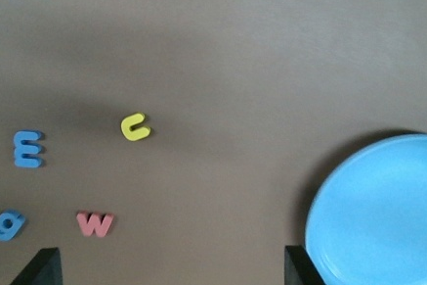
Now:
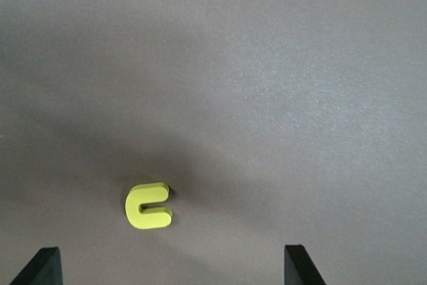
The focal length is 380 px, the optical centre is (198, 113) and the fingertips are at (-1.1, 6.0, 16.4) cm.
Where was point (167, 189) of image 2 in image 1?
[144, 115]
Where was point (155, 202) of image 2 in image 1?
[138, 123]
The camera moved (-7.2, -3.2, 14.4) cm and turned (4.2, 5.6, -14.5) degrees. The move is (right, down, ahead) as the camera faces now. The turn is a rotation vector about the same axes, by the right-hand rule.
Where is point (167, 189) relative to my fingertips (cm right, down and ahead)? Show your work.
Same point in image 1: (144, 115)
Lens distortion: small
Without the rotation = (144, 115) rotated by (-4.2, -5.6, 14.5) degrees = (103, 124)
Disparity in y = 124 - 189 = -65 px
Pixels from centre = 124 - 113 = 11 px
Depth = (focal length · move down - pixels from centre · move ahead) / disparity = (380 · (-3.2) - 11 · 14.4) / (-65) = (-1216 - 158.4) / (-65) = -1374.4 / (-65) = 21.1 cm
Right of the camera = (x - centre x) · depth / focal length = (167 - 198) · 21.1 / 380 = -1.7 cm
Down from the camera = (y - centre y) · depth / focal length = (189 - 113) · 21.1 / 380 = 4.2 cm
Offset = (right, down, depth) - fingertips = (-1.7, 4.2, 21.1) - (-1.1, 6.0, 16.4) = (-0.6, -1.8, 4.7) cm
Is that point where the fingertips would close? no
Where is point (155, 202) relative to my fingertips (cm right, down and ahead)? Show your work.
Same point in image 1: (138, 123)
Lens distortion: small
Without the rotation = (138, 123) rotated by (-4.2, -5.6, 14.5) degrees = (95, 131)
Disparity in y = 131 - 202 = -71 px
Pixels from centre = 131 - 113 = 18 px
Depth = (focal length · move down - pixels from centre · move ahead) / disparity = (380 · (-3.2) - 18 · 14.4) / (-71) = (-1216 - 259.2) / (-71) = -1475.2 / (-71) = 20.8 cm
Right of the camera = (x - centre x) · depth / focal length = (155 - 198) · 20.8 / 380 = -2.4 cm
Down from the camera = (y - centre y) · depth / focal length = (202 - 113) · 20.8 / 380 = 4.9 cm
Offset = (right, down, depth) - fingertips = (-2.4, 4.9, 20.8) - (-1.1, 6.0, 16.4) = (-1.3, -1.1, 4.4) cm
Is that point where the fingertips would close? no
